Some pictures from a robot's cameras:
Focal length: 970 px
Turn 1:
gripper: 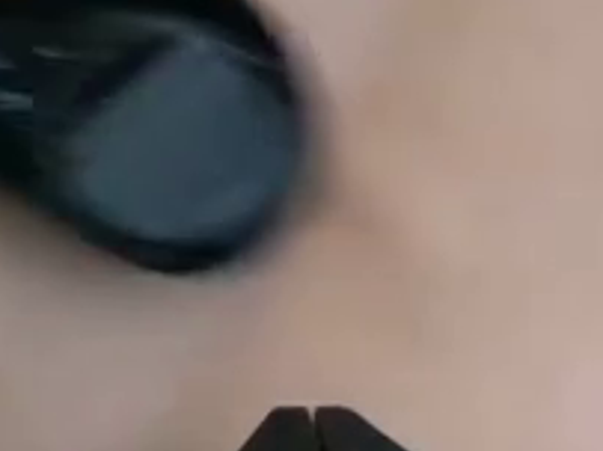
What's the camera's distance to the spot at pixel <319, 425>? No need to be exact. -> Maybe 10 centimetres.
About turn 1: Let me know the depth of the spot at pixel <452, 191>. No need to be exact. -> I'd estimate 21 centimetres.
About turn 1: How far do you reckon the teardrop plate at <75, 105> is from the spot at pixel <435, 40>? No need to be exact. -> Close to 9 centimetres.
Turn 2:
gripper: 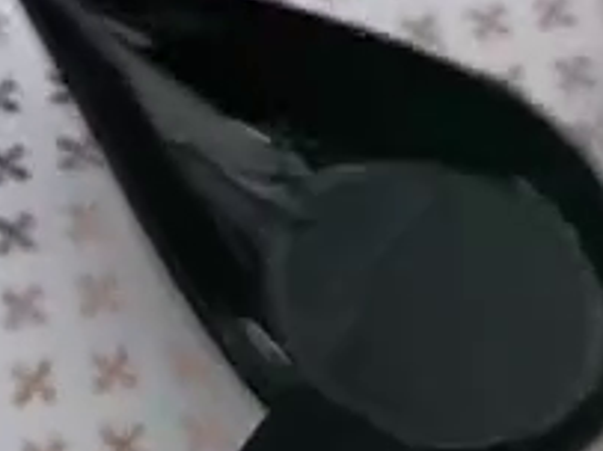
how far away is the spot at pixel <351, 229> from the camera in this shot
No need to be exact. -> Approximately 13 centimetres.
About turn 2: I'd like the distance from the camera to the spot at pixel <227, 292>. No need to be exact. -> Depth: 12 centimetres.
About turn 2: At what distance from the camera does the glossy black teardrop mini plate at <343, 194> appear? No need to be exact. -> It's 13 centimetres away.
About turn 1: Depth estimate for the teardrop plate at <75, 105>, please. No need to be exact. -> Depth: 14 centimetres.
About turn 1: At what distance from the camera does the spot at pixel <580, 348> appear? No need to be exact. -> About 23 centimetres from the camera.
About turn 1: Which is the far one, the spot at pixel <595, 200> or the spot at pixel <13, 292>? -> I think the spot at pixel <595, 200>.
